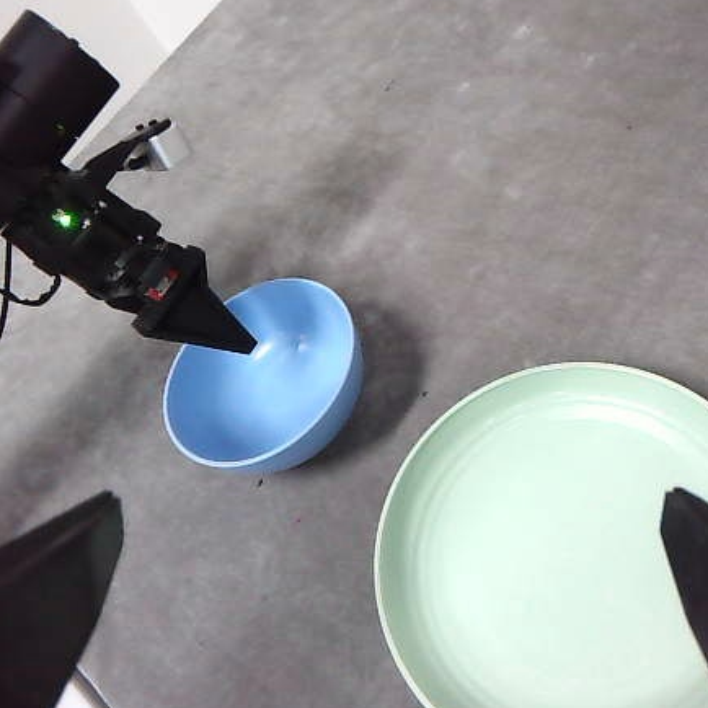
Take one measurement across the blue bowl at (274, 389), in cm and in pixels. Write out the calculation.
Physical span ≈ 13.1 cm
Opposite edges: (195, 460), (343, 302)
Apparent span = √((343 - 195)² + (460 - 302)²) = 216 px
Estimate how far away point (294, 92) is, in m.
0.709
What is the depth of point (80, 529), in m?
0.108
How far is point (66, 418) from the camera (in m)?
0.582
